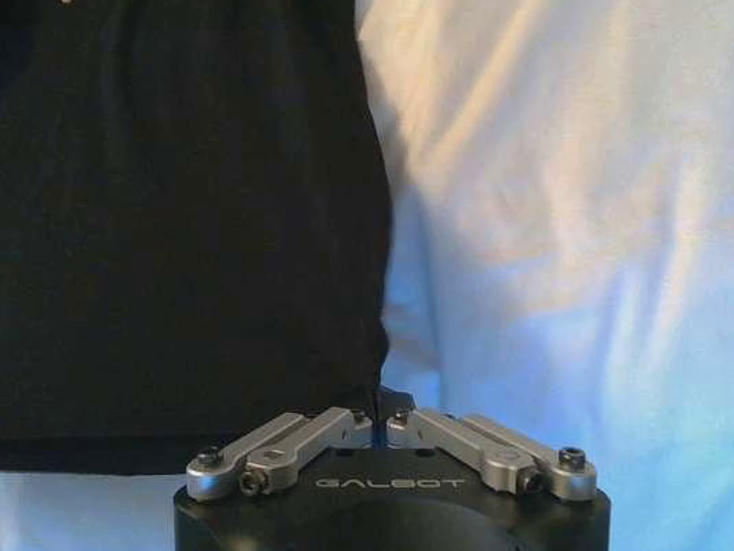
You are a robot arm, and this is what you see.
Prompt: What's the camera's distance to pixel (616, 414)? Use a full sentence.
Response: From where the picture was taken, pixel (616, 414) is about 28.0 cm away.

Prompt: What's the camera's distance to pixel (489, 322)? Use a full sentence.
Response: From where the picture was taken, pixel (489, 322) is about 29.7 cm away.

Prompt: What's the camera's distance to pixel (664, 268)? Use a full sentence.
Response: From where the picture was taken, pixel (664, 268) is about 28.1 cm away.

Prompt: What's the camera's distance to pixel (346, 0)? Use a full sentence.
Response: From where the picture was taken, pixel (346, 0) is about 39.6 cm away.

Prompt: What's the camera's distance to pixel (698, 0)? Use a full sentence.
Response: From where the picture was taken, pixel (698, 0) is about 31.3 cm away.

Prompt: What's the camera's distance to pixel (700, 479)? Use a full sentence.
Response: From where the picture was taken, pixel (700, 479) is about 27.4 cm away.

